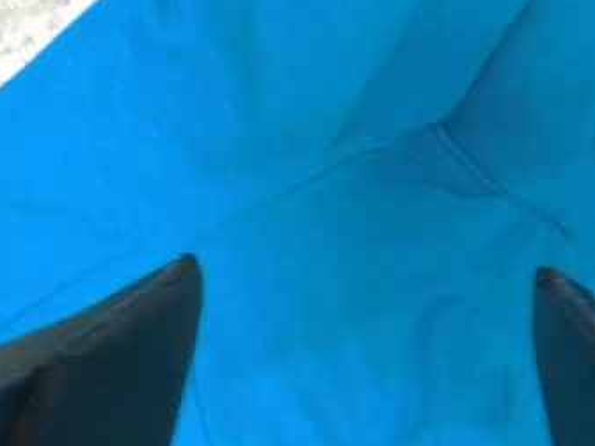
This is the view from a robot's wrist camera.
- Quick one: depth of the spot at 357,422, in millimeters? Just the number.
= 261
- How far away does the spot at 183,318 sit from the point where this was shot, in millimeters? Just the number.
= 143
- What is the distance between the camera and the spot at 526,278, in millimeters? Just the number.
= 248
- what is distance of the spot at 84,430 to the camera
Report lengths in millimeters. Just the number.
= 101
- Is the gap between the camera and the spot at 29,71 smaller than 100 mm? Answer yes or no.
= no
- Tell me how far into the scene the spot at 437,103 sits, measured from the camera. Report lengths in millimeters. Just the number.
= 233
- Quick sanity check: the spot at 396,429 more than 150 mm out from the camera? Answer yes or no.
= yes
